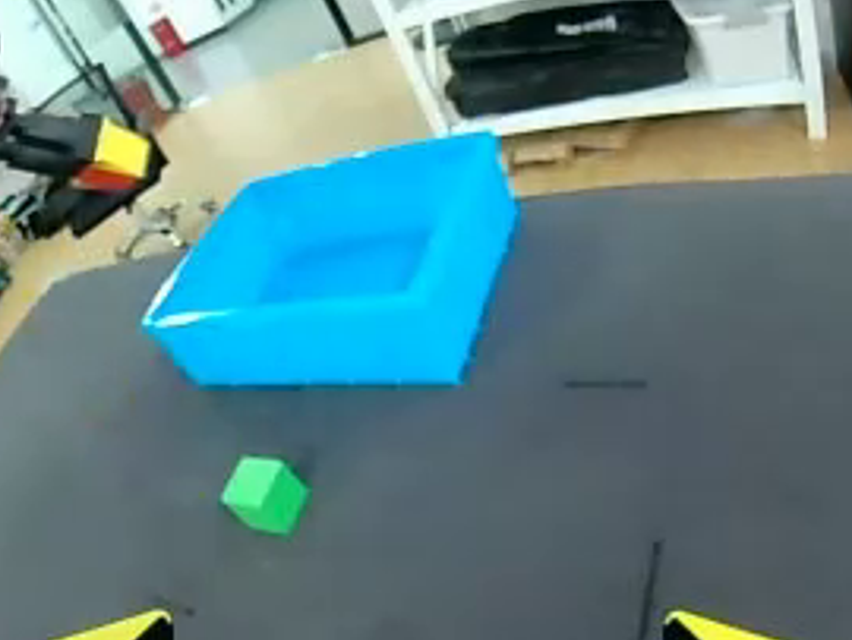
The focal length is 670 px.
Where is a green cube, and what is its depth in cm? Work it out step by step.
Position in the image: (263, 493)
Opposite edges: (232, 477), (300, 510)
Size in the image = √((300 - 232)² + (510 - 477)²) = 76 px
Physical size ≈ 4.3 cm
Distance from the camera = focal length · physical size / size in the image = 670 · 4.3 / 76 = 37.9 cm
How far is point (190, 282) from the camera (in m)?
0.46
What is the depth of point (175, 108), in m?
3.80
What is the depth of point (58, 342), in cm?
65.6
